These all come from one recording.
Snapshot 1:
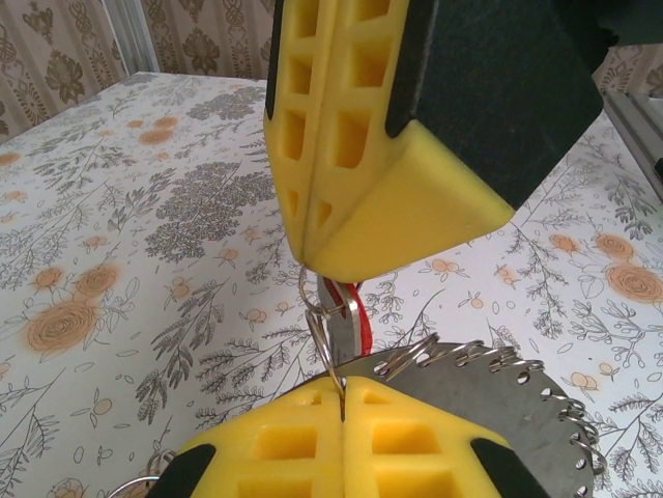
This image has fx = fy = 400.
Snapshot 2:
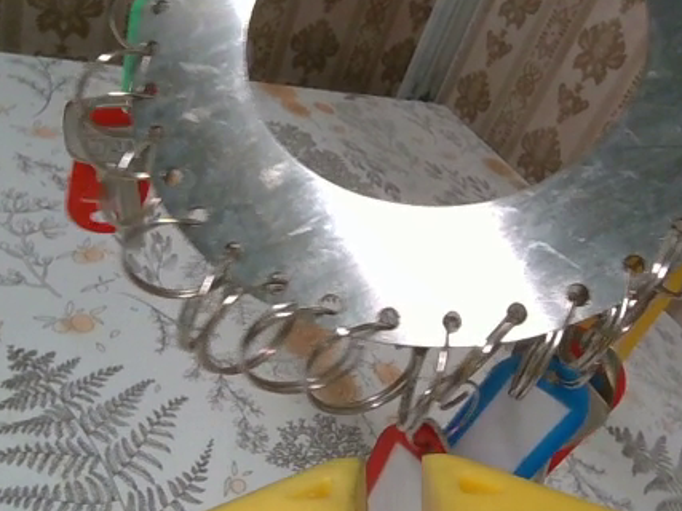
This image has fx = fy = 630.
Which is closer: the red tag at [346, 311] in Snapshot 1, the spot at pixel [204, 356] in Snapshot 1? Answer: The red tag at [346, 311] in Snapshot 1.
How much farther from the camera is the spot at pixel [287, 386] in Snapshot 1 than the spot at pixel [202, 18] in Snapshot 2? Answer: 89mm.
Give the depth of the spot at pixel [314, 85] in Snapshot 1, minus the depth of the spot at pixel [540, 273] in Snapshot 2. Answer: -32mm.
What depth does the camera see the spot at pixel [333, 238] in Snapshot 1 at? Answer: Approximately 76mm.
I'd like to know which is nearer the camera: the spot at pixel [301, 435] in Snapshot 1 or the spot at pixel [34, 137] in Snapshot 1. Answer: The spot at pixel [301, 435] in Snapshot 1.
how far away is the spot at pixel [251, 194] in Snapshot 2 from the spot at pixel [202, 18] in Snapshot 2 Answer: Approximately 47mm.
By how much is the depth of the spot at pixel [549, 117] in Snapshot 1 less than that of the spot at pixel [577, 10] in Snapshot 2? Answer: 614mm.
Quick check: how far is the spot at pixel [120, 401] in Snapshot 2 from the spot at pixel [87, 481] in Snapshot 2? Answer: Approximately 45mm.
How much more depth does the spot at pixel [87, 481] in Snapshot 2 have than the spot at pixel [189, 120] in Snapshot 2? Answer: Approximately 148mm.
